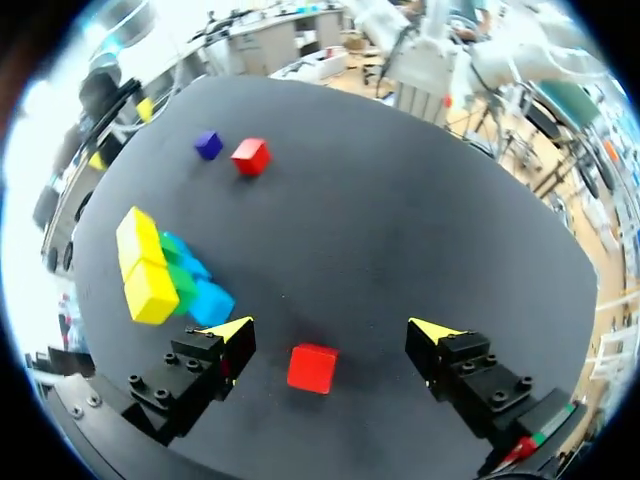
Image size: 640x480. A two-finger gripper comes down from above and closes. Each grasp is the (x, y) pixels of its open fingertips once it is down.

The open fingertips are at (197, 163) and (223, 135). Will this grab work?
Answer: Yes

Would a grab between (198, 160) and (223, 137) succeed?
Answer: Yes

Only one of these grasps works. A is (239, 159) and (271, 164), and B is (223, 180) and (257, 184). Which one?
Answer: A

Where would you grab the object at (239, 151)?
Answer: [[237, 187], [278, 141]]

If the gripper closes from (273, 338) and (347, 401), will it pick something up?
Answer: Yes

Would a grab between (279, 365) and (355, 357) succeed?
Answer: Yes

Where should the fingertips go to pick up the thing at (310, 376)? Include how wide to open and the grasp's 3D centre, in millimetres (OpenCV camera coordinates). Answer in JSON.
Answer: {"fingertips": [[284, 355], [348, 371]], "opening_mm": 53, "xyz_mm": [-11, 95, 147]}

